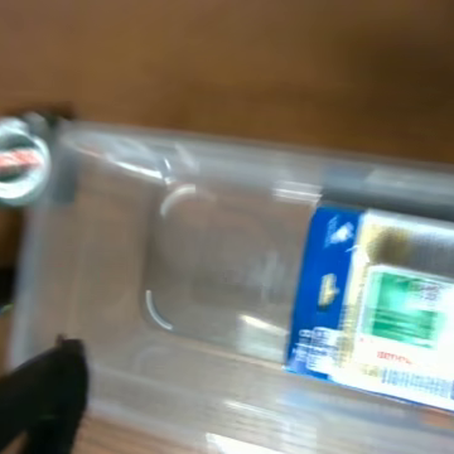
does the gripper's pointing line pass within 1 inch of the container near <170, 213>
Return a boolean. -> false
Would a 3.1 inches advance of the TCP along its approach vector fall short of the container near <170, 213>? Return a boolean. -> true
